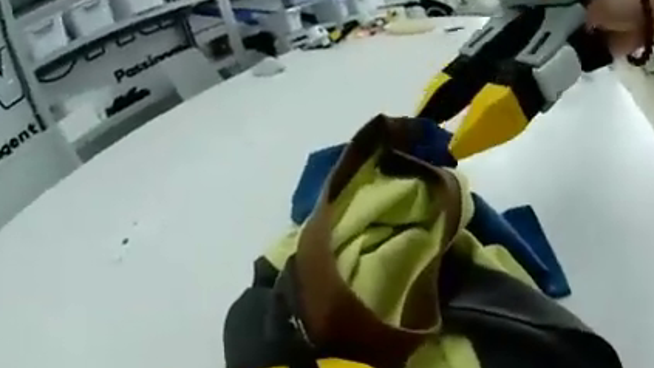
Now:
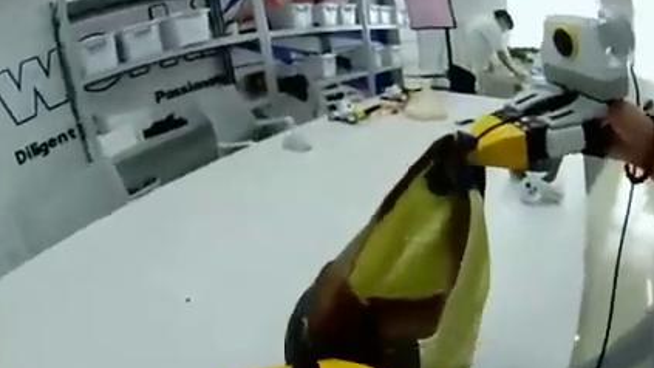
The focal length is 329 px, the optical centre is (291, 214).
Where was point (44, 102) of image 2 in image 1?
[0, 103]
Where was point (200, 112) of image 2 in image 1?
[162, 80]
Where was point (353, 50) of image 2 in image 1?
[316, 4]
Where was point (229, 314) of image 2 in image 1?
[186, 247]
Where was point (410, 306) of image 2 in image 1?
moved
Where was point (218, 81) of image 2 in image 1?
[180, 49]
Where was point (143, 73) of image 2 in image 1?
[99, 54]
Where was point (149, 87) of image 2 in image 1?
[107, 68]
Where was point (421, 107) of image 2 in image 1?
[401, 24]
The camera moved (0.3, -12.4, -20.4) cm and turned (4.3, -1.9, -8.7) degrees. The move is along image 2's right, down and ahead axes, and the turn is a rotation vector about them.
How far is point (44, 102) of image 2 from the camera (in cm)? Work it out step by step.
In image 1: (0, 103)
Lens distortion: too large to triangulate
Estimated depth ~ 186.2 cm
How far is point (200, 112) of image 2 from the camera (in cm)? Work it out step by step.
In image 1: (162, 80)
Lens distortion: too large to triangulate
Estimated depth ~ 215.4 cm
